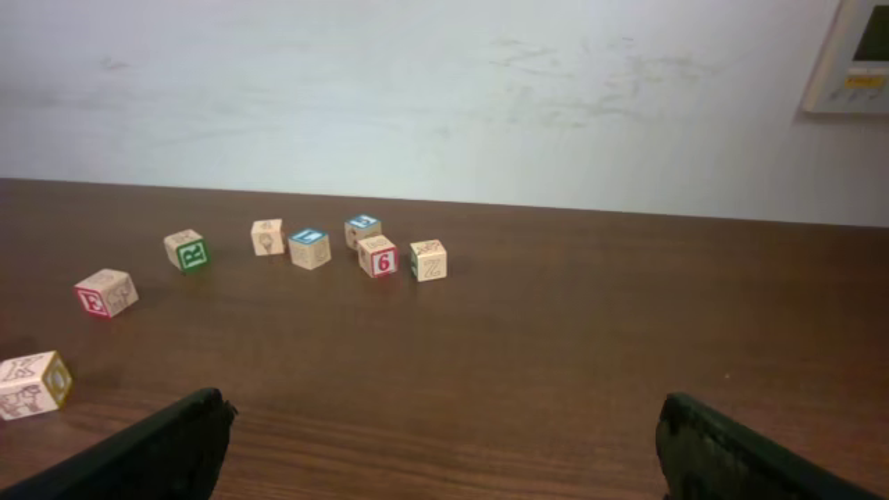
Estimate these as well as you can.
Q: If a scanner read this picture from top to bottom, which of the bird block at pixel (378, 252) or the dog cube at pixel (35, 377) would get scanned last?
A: The dog cube
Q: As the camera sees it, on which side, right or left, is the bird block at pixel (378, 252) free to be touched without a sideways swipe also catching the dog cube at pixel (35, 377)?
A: Right
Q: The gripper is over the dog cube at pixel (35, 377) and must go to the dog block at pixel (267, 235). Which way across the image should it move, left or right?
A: Right
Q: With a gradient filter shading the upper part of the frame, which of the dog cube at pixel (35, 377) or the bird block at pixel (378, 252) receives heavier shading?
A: The bird block
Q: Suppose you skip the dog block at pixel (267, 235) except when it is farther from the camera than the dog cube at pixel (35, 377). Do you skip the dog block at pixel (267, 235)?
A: No
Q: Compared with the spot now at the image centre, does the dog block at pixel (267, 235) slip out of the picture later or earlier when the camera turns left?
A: Later
